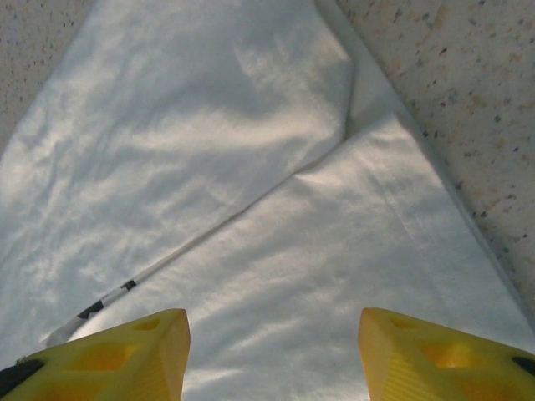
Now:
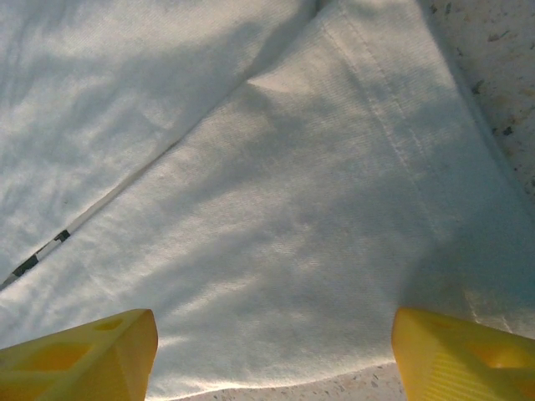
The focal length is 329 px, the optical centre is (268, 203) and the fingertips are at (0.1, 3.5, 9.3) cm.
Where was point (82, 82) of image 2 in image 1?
[159, 167]
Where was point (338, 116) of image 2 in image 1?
[363, 202]
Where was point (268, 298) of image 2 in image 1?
[312, 335]
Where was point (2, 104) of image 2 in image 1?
[87, 180]
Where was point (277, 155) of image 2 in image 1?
[318, 228]
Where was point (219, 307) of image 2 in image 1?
[269, 344]
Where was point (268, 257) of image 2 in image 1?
[311, 303]
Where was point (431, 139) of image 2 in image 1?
[430, 220]
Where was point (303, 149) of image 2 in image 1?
[338, 224]
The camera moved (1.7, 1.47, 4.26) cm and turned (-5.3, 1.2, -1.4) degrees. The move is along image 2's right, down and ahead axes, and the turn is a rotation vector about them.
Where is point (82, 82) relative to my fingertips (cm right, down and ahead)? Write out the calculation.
Match in image 1: (159, 167)
Lens distortion: small
Corrected for the turn = (159, 167) rotated by (5.3, -1.2, 1.4) degrees = (151, 133)
Parallax in x = 151 - 82 = 69 px
Pixels from centre = 151 - 268 = -117 px
Depth = (focal length * move right - pixels from centre * move ahead) / parallax = (329 * 1.7 - (-117) * 4.26) / 69 = (559.3 - (-498.42)) / 69 = 1057.72 / 69 = 15.3 cm
Right of the camera ~ -8.8 cm
Down from the camera ~ -5.8 cm
From the fingertips = (right, down, depth) - fingertips = (-8.8, -5.8, 15.3) - (0.1, 3.5, 9.3) = (-8.9, -9.3, 6.0) cm
Would closing now pinch that exact spot? no
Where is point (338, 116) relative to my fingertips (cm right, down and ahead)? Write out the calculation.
Match in image 1: (363, 202)
Lens distortion: small
Corrected for the turn = (363, 202) rotated by (5.3, -1.2, 1.4) degrees = (356, 174)
Parallax in y = 174 - 116 = 58 px
Pixels from centre = 174 - 203 = -29 px
Depth = (focal length * move down - pixels from centre * move ahead) / parallax = (329 * 1.47 - (-29) * 4.26) / 58 = (483.63 - (-123.54)) / 58 = 607.17 / 58 = 10.5 cm
Right of the camera = (x - centre x) * depth / focal length = (338 - 268) * 10.5 / 329 = 2.2 cm
Down from the camera = (y - centre y) * depth / focal length = (116 - 203) * 10.5 / 329 = -2.8 cm
From the fingertips = (right, down, depth) - fingertips = (2.2, -2.8, 10.5) - (0.1, 3.5, 9.3) = (2.1, -6.3, 1.2) cm
Would closing now pinch that exact spot? no
